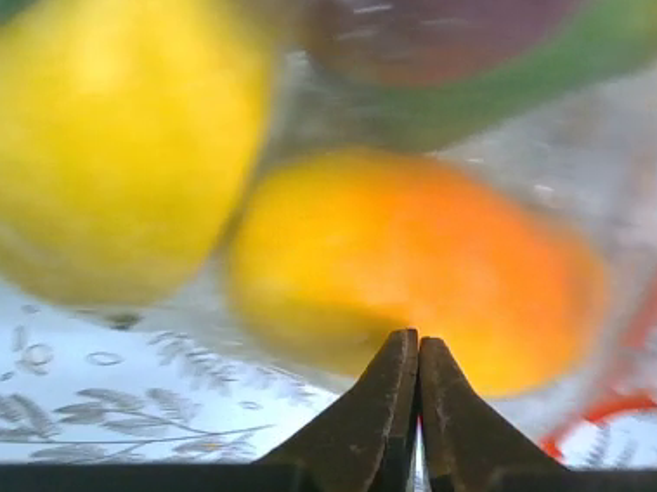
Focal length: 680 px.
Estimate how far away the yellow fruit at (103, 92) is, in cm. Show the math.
Actual size ~ 5.8 cm
Edge pixels: (38, 3), (215, 243)
Size in pixels = sqrt((215 - 38)**2 + (243 - 3)**2) = 298 px
Distance from the camera = focal length * actual size / size in pixels = 680 * 5.8 / 298 = 13.2 cm
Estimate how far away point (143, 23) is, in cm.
12.6
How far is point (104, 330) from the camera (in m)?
0.19
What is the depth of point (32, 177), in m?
0.13
